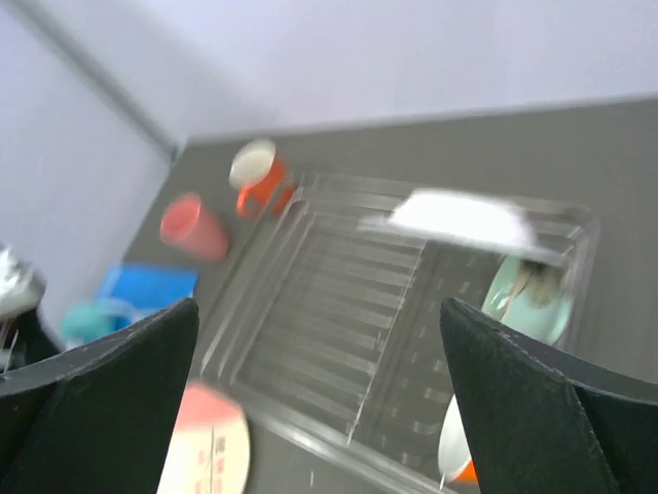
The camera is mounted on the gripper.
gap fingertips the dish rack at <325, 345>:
16.7 inches
